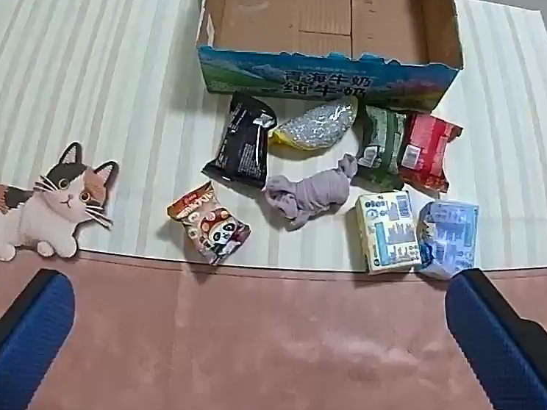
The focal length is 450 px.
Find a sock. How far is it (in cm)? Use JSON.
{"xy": [308, 200], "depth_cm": 53.7}
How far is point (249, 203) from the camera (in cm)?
56.5
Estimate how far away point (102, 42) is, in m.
0.676
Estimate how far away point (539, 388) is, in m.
0.069
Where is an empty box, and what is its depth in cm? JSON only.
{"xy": [330, 9], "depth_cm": 68.7}
